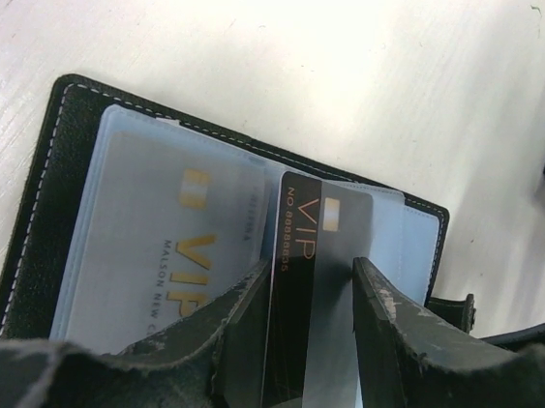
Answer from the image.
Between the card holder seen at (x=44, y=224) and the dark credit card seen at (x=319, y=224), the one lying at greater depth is the dark credit card.
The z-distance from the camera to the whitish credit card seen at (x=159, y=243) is 13 centimetres.
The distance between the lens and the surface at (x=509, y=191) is 22 centimetres.
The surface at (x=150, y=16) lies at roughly 13 centimetres from the camera.
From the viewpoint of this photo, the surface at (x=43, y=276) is 12 centimetres away.
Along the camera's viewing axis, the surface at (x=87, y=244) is 12 centimetres out.
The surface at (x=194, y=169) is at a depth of 13 centimetres.
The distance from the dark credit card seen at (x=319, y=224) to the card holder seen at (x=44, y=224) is 8 centimetres.
